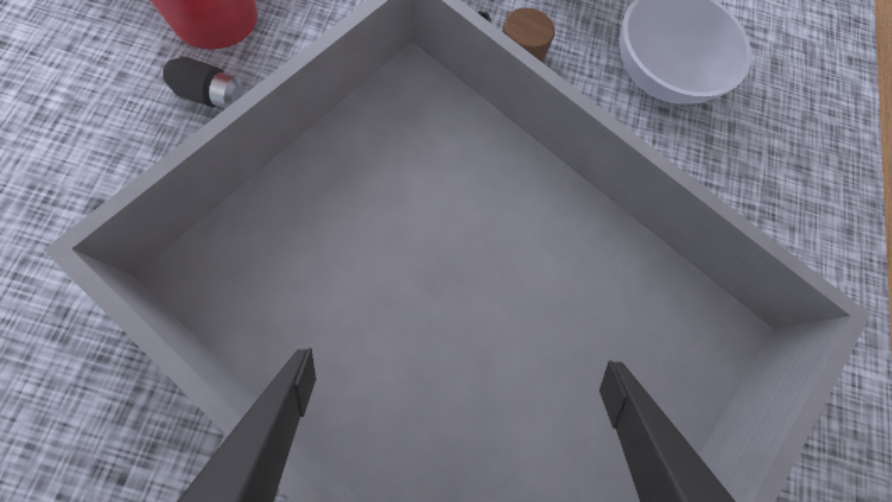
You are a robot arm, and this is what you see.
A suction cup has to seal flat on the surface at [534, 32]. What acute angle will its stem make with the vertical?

Approx. 0 degrees

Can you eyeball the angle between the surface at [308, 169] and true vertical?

Approx. 90 degrees

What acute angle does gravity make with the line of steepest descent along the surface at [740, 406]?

Approx. 0 degrees

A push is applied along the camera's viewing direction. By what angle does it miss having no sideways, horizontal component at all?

Approx. 18 degrees

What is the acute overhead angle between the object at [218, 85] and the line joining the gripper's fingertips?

Approx. 16 degrees

